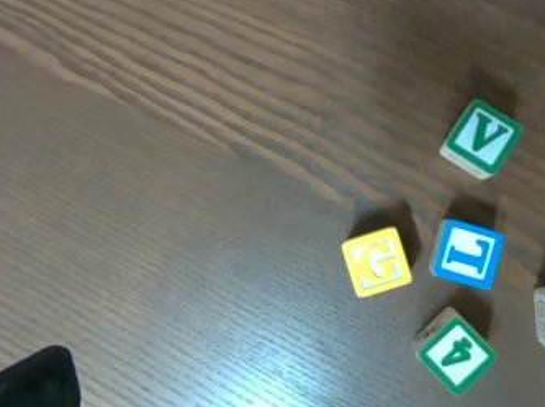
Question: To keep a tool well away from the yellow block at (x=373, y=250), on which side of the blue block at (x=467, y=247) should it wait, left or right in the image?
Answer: Right

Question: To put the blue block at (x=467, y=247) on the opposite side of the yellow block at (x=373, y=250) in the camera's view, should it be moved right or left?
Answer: Left

